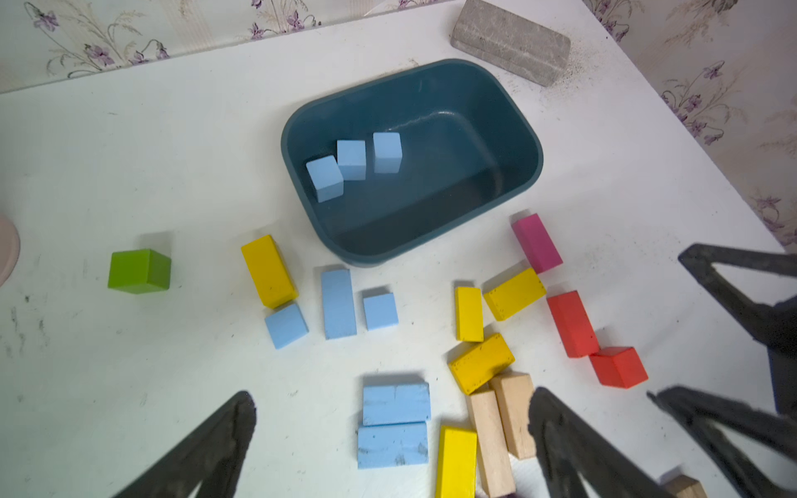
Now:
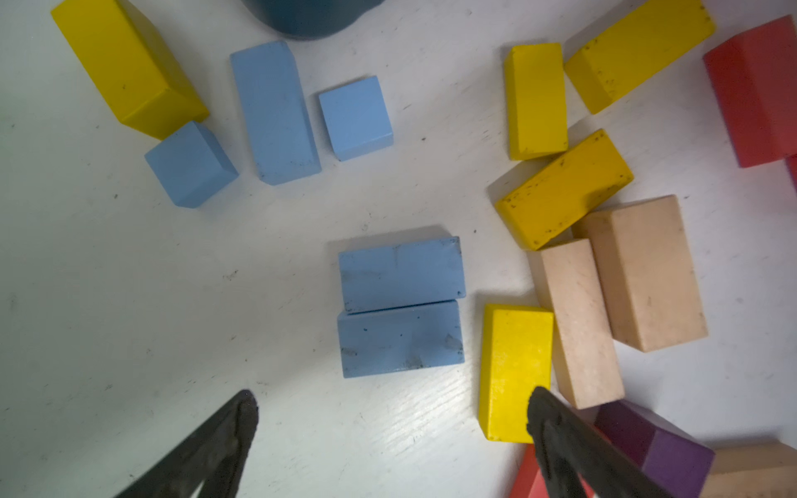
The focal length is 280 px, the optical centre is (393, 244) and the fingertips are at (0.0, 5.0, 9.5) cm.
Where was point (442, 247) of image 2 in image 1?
[419, 388]
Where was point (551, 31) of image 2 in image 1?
[476, 277]
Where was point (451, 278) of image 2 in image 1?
[423, 408]
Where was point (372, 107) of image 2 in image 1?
[389, 306]
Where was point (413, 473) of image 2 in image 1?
out of view
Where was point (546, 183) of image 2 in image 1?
[473, 358]
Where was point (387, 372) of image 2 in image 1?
[383, 467]
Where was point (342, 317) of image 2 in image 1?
[360, 428]
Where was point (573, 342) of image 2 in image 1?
[487, 453]
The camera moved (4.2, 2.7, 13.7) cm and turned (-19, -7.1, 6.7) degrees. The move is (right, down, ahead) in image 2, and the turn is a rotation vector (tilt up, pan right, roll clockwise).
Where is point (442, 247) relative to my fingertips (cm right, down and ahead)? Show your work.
In image 1: (419, 388)
Lens distortion: small, but non-square pixels can throw off triangulation
Depth by eye ≈ 13.5 cm
Right of the camera = (x − centre x) × depth / focal length = (442 − 393) × 13.5 / 280 = 2.4 cm
Down from the camera = (y − centre y) × depth / focal length = (247 − 244) × 13.5 / 280 = 0.1 cm
From the fingertips = (right, down, depth) − fingertips = (2.4, 0.1, 13.5) − (0.0, 5.0, 9.5) = (2.4, -4.9, 4.0) cm
Between the fingers? no
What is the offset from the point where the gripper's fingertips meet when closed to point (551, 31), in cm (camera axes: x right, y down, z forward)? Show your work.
In image 1: (476, 277)
Lens distortion: small, but non-square pixels can throw off triangulation
Depth by eye ≈ 14.9 cm
Right of the camera ≈ 8.4 cm
Down from the camera ≈ -10.7 cm
From the fingertips = (right, down, depth) − fingertips = (8.4, -10.7, 14.9) − (0.0, 5.0, 9.5) = (8.4, -15.7, 5.4) cm
Between the fingers? no
